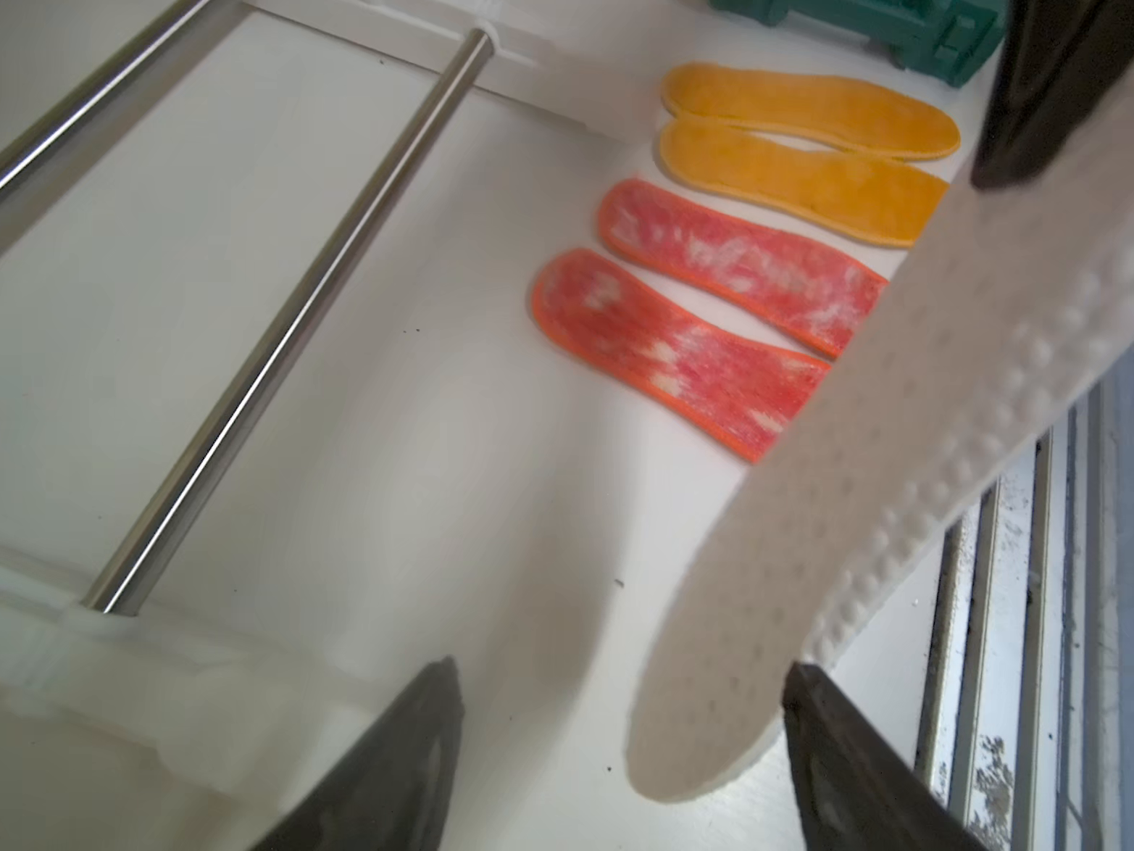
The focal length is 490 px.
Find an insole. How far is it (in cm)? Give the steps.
Location: (796, 281)
Edges: (718, 295), (753, 223)
Apparent span = sqrt((753 - 718)^2 + (295 - 223)^2) = 80 px
Actual span ≈ 5.3 cm
Distance = focal length * actual span / apparent span = 490 * 5.3 / 80 = 32.5 cm
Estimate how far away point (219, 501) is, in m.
0.223
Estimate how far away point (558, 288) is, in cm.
27.4
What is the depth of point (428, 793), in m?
0.081
